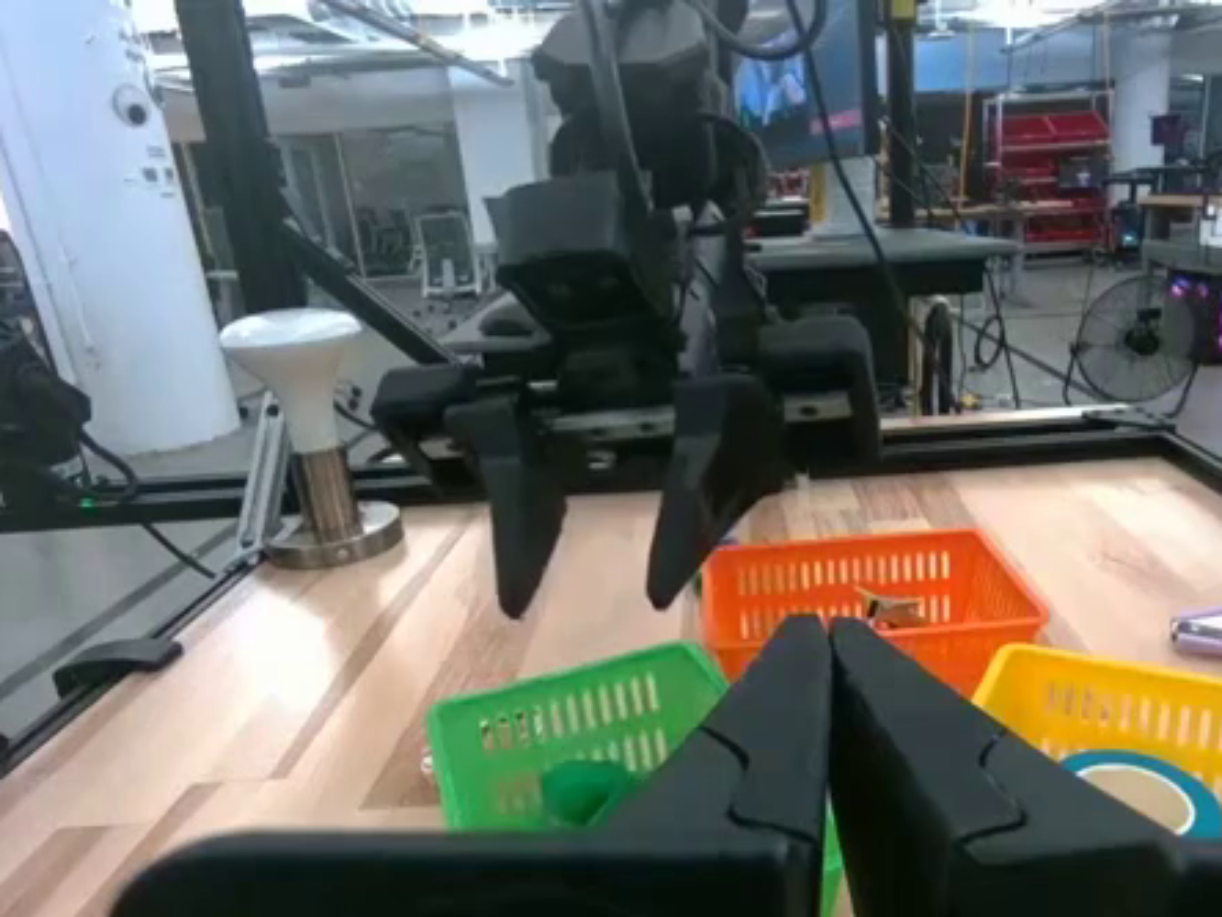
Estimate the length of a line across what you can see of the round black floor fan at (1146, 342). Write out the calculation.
Physical size ≈ 48.6 cm
Edge pixels: (1077, 333), (1197, 350)
Size in pixels = sqrt((1197 - 1077)^2 + (350 - 333)^2) = 121 px
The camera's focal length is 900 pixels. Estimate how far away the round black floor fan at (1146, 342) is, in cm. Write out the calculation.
Depth = focal length * physical size / size in pixels = 900 * 48.6 / 121 = 361.5 cm
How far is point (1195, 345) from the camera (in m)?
3.453
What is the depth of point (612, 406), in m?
0.332
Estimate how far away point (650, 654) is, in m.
0.382
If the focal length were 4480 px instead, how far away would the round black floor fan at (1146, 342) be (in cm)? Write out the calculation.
Depth = focal length * physical size / size in pixels = 4480 * 48.6 / 121 = 1799.4 cm
